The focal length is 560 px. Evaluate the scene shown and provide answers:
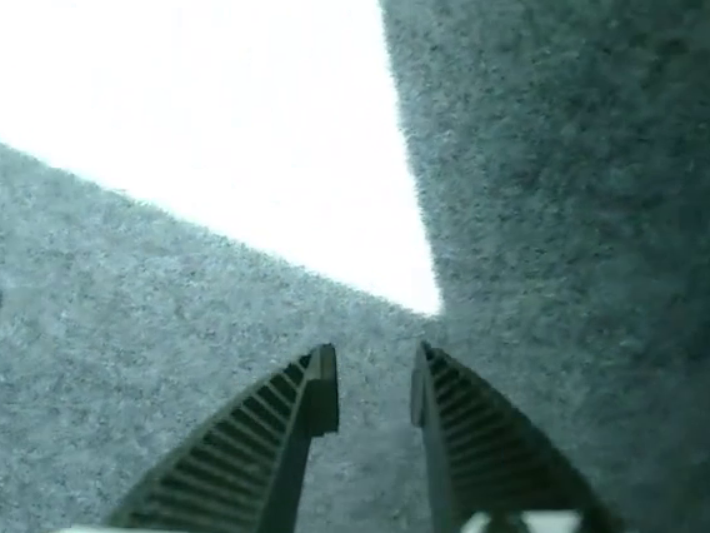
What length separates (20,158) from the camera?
0.211m

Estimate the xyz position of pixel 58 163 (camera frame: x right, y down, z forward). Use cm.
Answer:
(-10.9, -3.8, 21.1)

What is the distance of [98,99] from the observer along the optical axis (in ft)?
0.667

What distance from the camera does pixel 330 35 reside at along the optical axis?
0.627 ft

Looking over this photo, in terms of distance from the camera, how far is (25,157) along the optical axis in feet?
0.693

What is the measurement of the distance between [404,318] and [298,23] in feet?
0.367

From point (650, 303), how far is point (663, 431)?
0.182 ft

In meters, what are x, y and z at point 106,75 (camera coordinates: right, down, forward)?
(-0.087, -0.067, 0.201)

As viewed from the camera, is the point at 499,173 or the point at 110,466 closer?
the point at 499,173

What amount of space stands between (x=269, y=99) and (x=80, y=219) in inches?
3.38

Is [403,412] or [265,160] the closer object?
[265,160]

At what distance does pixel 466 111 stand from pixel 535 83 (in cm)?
2.4

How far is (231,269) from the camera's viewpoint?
0.217 meters

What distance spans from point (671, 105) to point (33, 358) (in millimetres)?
260

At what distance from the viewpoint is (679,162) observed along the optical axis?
0.194m

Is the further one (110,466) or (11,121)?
(110,466)

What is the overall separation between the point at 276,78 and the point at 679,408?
19.8 centimetres

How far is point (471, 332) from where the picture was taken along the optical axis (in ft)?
0.712

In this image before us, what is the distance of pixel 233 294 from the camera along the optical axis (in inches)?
8.67

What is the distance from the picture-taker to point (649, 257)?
0.669 ft

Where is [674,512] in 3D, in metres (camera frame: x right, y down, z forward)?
(0.134, 0.103, 0.233)
